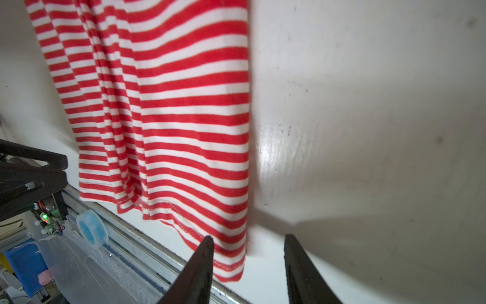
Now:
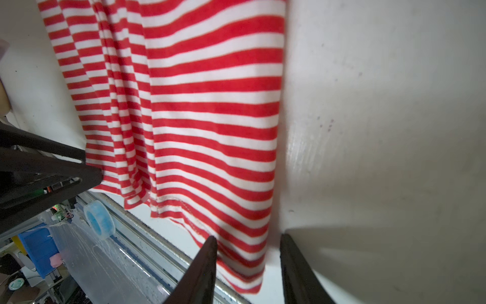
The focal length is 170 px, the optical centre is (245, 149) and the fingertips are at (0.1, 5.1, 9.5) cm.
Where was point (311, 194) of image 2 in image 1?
[280, 189]
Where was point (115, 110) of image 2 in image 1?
[106, 113]
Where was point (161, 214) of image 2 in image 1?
[152, 216]
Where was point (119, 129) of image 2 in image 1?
[110, 132]
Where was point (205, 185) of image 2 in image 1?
[191, 187]
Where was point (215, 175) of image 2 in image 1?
[199, 177]
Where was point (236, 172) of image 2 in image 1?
[217, 173]
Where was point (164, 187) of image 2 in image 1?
[155, 191]
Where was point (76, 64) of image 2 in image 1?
[66, 69]
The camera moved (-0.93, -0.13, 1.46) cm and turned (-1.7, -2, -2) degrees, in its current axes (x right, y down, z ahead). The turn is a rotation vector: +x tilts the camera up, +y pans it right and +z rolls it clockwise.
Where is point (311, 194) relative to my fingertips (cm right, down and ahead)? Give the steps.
In image 1: (280, 189)
Lens distortion: small
Without the rotation = (280, 189) rotated by (1.7, 2, 2) degrees = (285, 185)
Disparity in x = 285 - 311 = -26 px
Pixels from centre = 285 - 245 = 40 px
Depth = (focal length * move right - pixels from centre * move ahead) / disparity = (170 * (-0.93) - 40 * 1.46) / (-26) = (-158.1 - 58.4) / (-26) = -216.5 / (-26) = 8.3 cm
Right of the camera ≈ 3.3 cm
Down from the camera ≈ 2.0 cm
From the fingertips = (right, down, depth) - fingertips = (3.3, 2.0, 8.3) - (0.1, 5.1, 9.5) = (3.2, -3.1, -1.2) cm
Between the fingers? no
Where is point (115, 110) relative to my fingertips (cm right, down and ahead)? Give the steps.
In image 1: (106, 113)
Lens distortion: small
Without the rotation = (106, 113) rotated by (1.7, 2, 2) degrees = (116, 104)
Disparity in y = 104 - 110 = -6 px, too small to triangulate
Estimated depth ≈ 12.3 cm
Right of the camera = (x - centre x) * depth / focal length = (115 - 245) * 12.3 / 170 = -9.4 cm
Down from the camera = (y - centre y) * depth / focal length = (110 - 149) * 12.3 / 170 = -2.8 cm
From the fingertips = (right, down, depth) - fingertips = (-9.4, -2.8, 12.3) - (0.1, 5.1, 9.5) = (-9.5, -7.9, 2.8) cm
Between the fingers? no
